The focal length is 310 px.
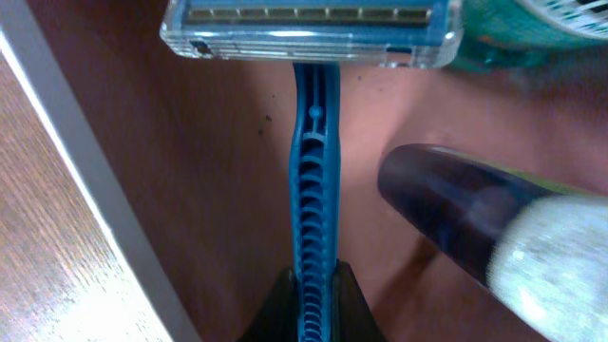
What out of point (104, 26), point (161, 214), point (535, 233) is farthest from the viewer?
point (161, 214)

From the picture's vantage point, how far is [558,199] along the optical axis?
89 mm

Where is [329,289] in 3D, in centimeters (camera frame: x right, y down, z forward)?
(0.7, 3.0, 7.9)

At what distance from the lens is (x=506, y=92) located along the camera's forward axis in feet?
0.580

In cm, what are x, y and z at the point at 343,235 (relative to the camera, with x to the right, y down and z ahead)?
(2.5, 3.9, 18.5)

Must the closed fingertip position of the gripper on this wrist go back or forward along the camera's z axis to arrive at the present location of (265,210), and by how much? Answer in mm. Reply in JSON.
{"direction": "forward", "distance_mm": 78}

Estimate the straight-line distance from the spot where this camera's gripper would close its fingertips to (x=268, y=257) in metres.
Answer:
0.089

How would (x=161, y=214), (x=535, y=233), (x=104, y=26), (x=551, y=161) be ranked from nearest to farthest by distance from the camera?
(x=535, y=233)
(x=104, y=26)
(x=161, y=214)
(x=551, y=161)

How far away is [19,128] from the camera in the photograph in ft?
0.478

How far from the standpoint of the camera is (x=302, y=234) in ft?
0.269

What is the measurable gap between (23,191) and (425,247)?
0.224m

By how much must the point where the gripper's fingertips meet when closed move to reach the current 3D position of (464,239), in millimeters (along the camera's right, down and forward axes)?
(59, -10, 15)

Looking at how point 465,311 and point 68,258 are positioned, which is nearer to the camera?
point 68,258

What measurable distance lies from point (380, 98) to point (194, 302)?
155 mm

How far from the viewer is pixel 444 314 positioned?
208 millimetres

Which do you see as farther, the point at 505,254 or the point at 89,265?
the point at 89,265

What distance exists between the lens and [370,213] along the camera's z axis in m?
0.184

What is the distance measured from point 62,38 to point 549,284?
20.2cm

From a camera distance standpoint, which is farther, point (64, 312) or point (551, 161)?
point (551, 161)

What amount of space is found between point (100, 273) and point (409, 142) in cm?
18.7

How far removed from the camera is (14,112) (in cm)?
14.4

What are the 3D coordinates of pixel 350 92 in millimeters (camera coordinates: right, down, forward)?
(26, -41, 164)

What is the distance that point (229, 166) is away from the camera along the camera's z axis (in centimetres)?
16.4

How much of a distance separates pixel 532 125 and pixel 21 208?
28.6cm

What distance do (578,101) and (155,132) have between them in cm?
24.3

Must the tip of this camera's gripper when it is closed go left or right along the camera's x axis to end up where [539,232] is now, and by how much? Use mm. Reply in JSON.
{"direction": "right", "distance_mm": 69}

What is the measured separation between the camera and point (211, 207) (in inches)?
6.56
